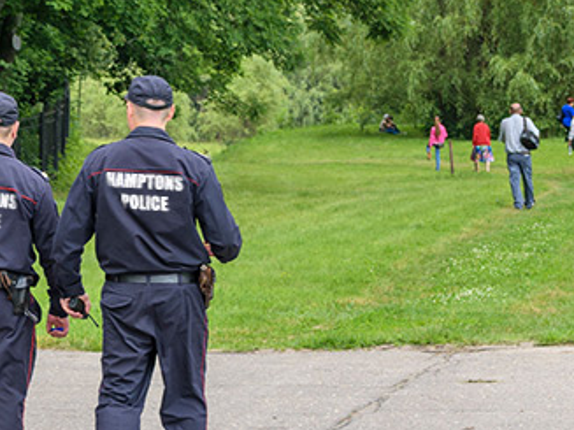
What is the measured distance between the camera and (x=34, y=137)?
113 feet

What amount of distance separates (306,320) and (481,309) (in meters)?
1.65

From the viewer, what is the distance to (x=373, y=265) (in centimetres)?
1735

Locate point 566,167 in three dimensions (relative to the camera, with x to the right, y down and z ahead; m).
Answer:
(6.75, -1.14, 34.69)

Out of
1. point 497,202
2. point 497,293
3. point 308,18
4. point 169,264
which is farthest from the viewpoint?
point 308,18

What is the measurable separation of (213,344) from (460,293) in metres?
3.78

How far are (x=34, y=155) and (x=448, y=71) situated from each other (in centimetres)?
2166

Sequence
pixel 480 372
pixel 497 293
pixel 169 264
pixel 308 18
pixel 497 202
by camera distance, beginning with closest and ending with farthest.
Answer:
pixel 169 264
pixel 480 372
pixel 497 293
pixel 497 202
pixel 308 18

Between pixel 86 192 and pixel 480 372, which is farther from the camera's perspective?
pixel 480 372

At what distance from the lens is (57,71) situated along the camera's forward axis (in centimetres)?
3324

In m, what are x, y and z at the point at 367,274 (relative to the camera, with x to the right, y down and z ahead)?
(0.93, 0.68, 16.59)

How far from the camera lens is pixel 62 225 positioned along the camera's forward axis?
613cm

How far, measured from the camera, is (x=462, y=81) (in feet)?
169

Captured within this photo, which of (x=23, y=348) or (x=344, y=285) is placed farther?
(x=344, y=285)

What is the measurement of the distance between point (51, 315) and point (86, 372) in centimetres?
384

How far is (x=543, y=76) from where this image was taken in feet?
166

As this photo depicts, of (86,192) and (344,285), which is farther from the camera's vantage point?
(344,285)

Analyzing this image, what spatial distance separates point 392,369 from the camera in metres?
10.1

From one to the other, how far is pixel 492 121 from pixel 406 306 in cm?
3872

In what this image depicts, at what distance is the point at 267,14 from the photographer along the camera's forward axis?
28.7 meters

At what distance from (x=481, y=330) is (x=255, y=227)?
36.5 ft

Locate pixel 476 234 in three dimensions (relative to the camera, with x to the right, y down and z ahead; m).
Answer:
(2.73, 0.28, 20.73)

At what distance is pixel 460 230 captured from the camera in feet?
69.5
